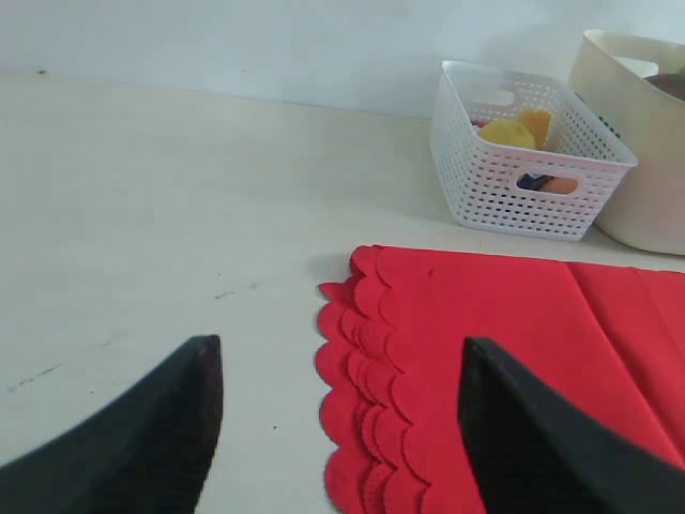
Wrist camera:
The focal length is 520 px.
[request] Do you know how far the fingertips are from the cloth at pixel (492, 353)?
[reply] roughly 0.033 m
